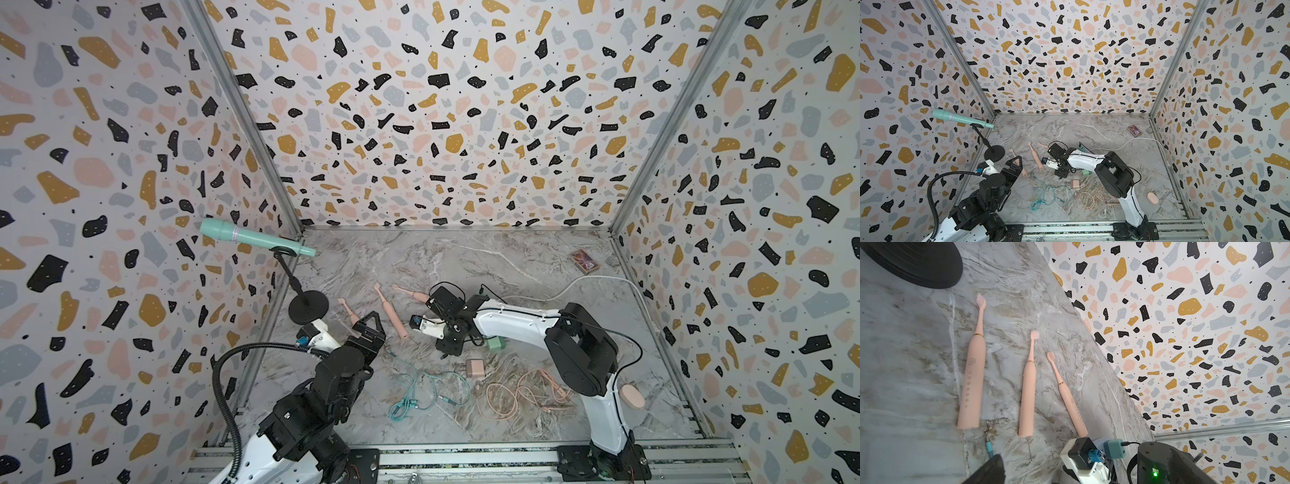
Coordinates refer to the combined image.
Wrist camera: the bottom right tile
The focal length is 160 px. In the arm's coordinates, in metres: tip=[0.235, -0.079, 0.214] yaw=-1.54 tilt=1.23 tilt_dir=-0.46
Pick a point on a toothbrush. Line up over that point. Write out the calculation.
Toothbrush: pixel (971, 379)
Going straight down, the gripper lands at: (950, 464)
Offset right in the picture ≈ -0.016 m, ignoring height (the point only appears right of the landing spot because of the viewpoint)
Offset up in the picture ≈ 0.100 m
Picture right, in the arm's axes = (cos(yaw), sin(yaw)) = (cos(-1.54), sin(-1.54)) = (0.031, -1.000)
Picture up, in the arm's axes = (-sin(yaw), cos(yaw)) = (1.000, 0.031)
Move = offset right · picture right + offset up · picture up = -0.016 · (0.031, -1.000) + 0.100 · (1.000, 0.031) = (0.100, 0.019) m
Target = tip + move = (0.235, -0.079) + (0.100, 0.019) = (0.335, -0.060) m
Distance to move = √(0.100² + 0.019²) = 0.102 m
Lined up to begin with (within 0.02 m)? 0.102 ≥ 0.02, so no
